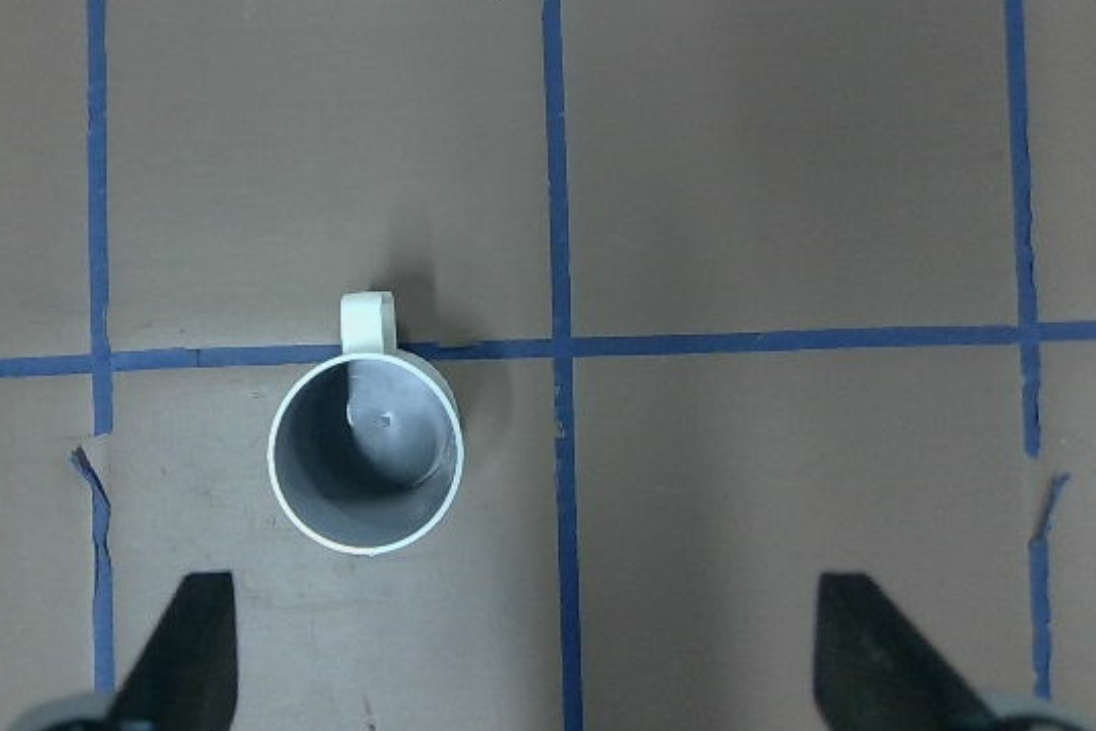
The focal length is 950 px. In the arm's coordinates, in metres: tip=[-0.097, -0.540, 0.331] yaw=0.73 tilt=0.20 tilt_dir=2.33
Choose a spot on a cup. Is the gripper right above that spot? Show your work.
Cup: at (364, 454)
Where the gripper would land: (479, 420)
Gap right in the image ≈ -0.060 m
Gap up in the image ≈ -0.017 m
Image right, in the arm's axes = (cos(yaw), sin(yaw)) = (cos(0.73), sin(0.73)) = (0.745, 0.667)
Image up, in the arm's axes = (-sin(yaw), cos(yaw)) = (-0.667, 0.745)
Move = gap right × image right + gap up × image up = -0.060 × (0.745, 0.667) + (-0.017) × (-0.667, 0.745) = (-0.033, -0.053) m
Target = tip + move = (-0.097, -0.540) + (-0.033, -0.053) = (-0.130, -0.593) m
Length of the move = √((-0.033)² + (-0.053)²) = 0.062 m
Lined up (within 0.02 m)? 0.062 ≥ 0.02, so no
